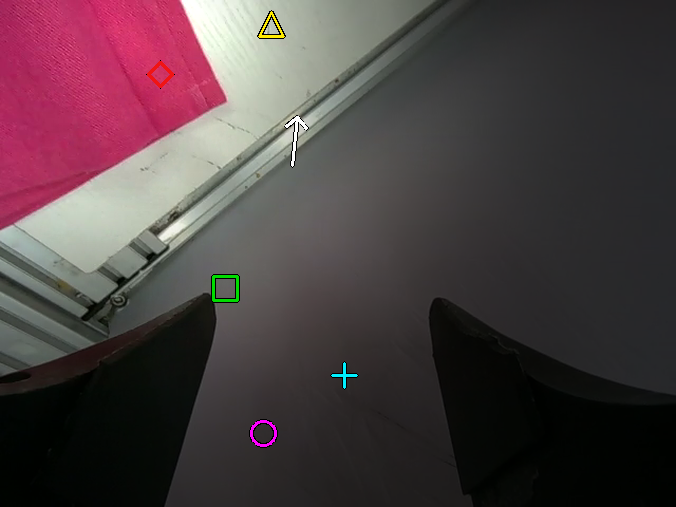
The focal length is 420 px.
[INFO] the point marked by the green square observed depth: 29.8 centimetres
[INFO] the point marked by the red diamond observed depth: 24.4 centimetres
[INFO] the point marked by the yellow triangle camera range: 25.8 centimetres
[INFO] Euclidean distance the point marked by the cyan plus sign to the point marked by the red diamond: 20.4 centimetres
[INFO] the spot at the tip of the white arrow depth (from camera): 31.2 centimetres
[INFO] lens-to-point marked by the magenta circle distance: 21.6 centimetres
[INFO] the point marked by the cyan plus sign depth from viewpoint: 21.2 centimetres
